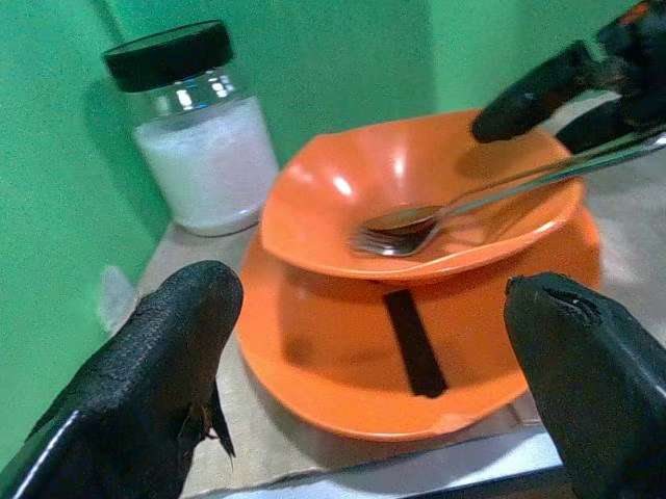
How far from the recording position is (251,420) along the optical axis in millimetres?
231

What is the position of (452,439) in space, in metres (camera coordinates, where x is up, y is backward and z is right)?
(-0.088, -0.196, 0.054)

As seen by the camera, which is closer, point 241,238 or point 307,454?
point 307,454

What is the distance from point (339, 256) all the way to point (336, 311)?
41mm

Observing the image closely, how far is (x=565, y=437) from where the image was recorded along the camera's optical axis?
0.07 metres

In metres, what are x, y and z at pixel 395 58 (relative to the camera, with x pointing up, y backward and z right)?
(0.186, -0.416, 0.060)

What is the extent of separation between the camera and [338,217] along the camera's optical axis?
0.33 meters

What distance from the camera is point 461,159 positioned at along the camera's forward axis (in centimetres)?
32.1

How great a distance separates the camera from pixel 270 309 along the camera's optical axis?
10.93 inches

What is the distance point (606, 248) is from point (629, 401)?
24.4cm

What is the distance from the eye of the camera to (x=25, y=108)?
27.9 centimetres

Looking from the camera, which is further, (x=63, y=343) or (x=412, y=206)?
(x=412, y=206)

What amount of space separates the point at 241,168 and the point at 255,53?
0.12m

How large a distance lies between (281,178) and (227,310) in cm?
22.6

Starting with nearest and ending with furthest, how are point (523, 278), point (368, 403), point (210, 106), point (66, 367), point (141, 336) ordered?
1. point (141, 336)
2. point (523, 278)
3. point (368, 403)
4. point (66, 367)
5. point (210, 106)

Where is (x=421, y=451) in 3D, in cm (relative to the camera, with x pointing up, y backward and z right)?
(-9.4, -19.6, 4.0)

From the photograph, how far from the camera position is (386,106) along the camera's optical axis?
442mm

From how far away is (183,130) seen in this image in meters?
0.34

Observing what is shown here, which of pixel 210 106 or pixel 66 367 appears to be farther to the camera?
pixel 210 106

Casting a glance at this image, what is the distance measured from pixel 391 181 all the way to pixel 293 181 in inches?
3.28

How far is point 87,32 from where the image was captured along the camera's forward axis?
0.35m

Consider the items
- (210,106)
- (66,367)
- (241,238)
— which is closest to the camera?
(66,367)

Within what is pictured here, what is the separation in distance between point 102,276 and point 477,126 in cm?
28.3
